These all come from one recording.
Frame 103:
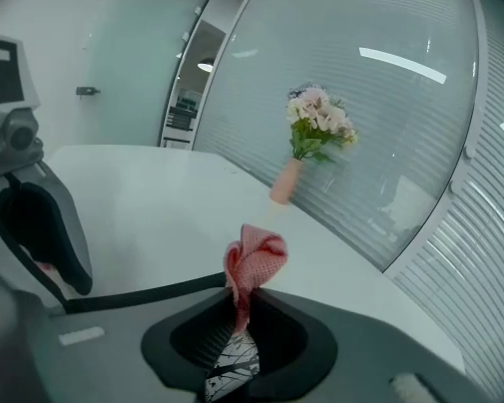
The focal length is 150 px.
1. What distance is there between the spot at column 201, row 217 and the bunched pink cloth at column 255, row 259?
Approx. 161 millimetres
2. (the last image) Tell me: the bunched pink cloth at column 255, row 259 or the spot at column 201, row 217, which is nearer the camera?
The bunched pink cloth at column 255, row 259
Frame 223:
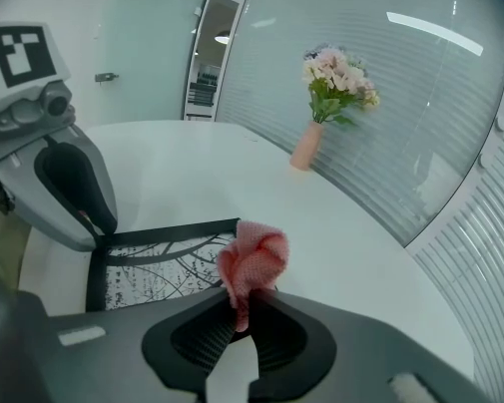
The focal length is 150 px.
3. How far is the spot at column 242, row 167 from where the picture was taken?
Approx. 316 millimetres
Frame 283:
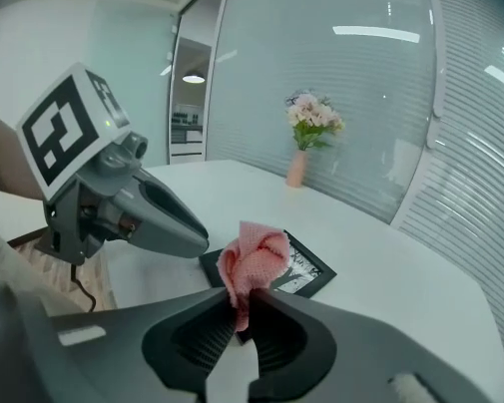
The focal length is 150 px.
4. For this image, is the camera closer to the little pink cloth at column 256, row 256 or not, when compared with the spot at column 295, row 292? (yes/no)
Yes
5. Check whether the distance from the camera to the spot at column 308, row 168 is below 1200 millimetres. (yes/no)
Yes
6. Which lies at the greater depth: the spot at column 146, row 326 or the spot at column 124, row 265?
The spot at column 124, row 265
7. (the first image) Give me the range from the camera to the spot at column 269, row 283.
Approx. 173 millimetres
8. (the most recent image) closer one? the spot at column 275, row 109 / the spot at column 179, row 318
The spot at column 179, row 318
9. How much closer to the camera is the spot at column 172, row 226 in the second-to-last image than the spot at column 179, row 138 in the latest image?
1895 millimetres
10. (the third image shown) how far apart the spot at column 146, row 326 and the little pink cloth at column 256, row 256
Approx. 78 millimetres
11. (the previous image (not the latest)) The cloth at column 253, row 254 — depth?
Approx. 105 millimetres
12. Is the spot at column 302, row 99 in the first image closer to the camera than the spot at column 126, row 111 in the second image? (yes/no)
Yes
